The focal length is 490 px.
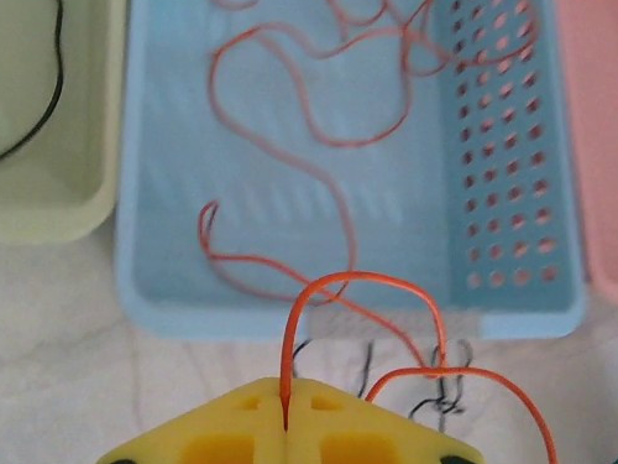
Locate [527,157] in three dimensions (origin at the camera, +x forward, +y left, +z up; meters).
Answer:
(0.262, -0.115, 0.039)

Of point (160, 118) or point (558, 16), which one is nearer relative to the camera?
point (160, 118)

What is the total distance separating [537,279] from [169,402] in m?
0.189

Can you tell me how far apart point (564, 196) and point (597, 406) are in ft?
0.607

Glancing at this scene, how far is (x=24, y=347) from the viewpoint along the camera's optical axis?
7.95 inches

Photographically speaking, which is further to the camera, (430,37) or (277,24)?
(430,37)

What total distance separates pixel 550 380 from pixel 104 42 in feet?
1.073

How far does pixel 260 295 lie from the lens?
249 millimetres

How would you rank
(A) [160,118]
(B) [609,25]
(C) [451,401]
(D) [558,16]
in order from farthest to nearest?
(B) [609,25]
(C) [451,401]
(D) [558,16]
(A) [160,118]

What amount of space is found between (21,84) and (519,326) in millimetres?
247

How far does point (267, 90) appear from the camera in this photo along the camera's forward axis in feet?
0.883

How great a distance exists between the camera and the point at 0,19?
8.43 inches

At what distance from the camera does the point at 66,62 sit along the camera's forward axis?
223 mm

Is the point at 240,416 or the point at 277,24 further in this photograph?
the point at 277,24

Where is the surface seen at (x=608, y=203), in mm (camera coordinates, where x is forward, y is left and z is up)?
(380, -229, 22)

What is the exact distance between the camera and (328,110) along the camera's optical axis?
28.4 centimetres

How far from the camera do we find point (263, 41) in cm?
27.3

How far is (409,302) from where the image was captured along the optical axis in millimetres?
283

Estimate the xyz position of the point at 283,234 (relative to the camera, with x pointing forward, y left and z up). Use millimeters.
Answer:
(260, 14, -1)

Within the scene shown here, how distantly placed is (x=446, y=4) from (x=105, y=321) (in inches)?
11.23

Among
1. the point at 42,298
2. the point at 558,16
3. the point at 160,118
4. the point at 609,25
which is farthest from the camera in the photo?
the point at 609,25

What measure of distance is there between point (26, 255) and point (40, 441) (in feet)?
0.260

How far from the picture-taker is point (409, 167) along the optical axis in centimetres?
30.3
